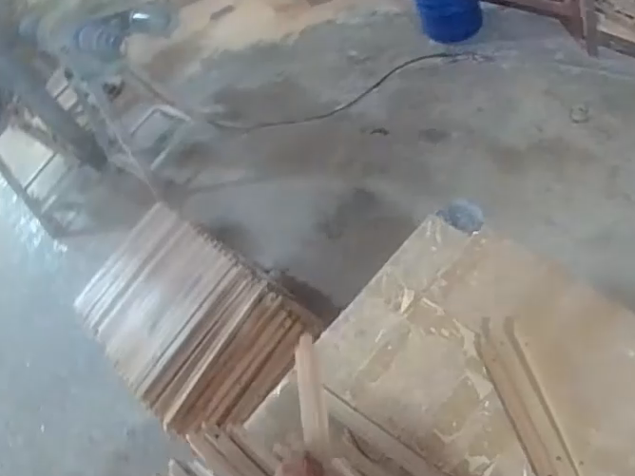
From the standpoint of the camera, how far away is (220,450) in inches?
31.79

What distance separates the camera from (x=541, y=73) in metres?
2.15

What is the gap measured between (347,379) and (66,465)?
63.19 inches

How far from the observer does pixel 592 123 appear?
6.407ft

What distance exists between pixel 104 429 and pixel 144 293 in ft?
2.22

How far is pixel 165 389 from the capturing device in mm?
1484

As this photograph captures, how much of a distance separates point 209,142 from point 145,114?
1.914 ft

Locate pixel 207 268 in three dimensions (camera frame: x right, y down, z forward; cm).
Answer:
(-29.8, 7.6, 157.6)

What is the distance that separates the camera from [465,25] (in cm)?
239.3

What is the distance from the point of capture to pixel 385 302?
91.3 cm

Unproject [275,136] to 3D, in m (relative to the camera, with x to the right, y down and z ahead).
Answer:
(-0.184, -0.440, 2.499)

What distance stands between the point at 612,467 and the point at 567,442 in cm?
7.2

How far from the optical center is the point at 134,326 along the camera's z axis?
5.259 feet

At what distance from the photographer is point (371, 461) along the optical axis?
771 mm

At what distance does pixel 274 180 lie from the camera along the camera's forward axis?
91.98 inches

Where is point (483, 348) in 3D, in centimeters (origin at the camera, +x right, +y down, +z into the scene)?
(24.0, 15.7, 81.2)
